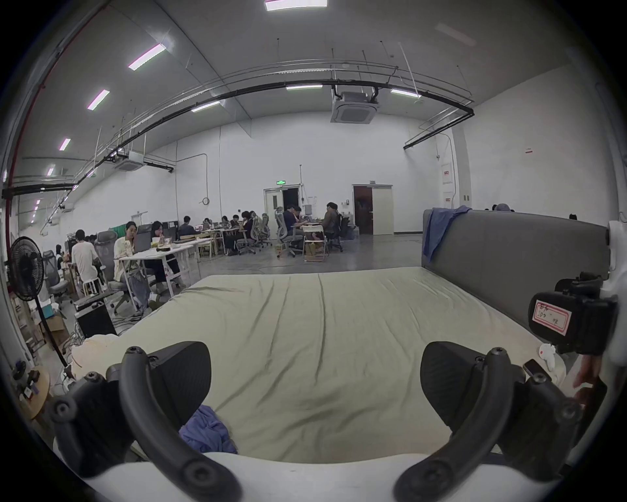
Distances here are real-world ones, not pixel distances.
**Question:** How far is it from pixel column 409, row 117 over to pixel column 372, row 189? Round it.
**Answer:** Approx. 13 feet.

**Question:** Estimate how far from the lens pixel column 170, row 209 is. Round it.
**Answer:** Approx. 24 feet.

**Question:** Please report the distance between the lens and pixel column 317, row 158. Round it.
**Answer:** Approx. 23 feet.

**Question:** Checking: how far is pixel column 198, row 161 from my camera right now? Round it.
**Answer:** Approx. 22 feet.

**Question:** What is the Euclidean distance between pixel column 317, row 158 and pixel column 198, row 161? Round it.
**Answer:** Approx. 18 feet.

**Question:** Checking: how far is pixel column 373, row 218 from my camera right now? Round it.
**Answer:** Approx. 24 feet.

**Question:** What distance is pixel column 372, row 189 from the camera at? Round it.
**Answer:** Approx. 23 feet.

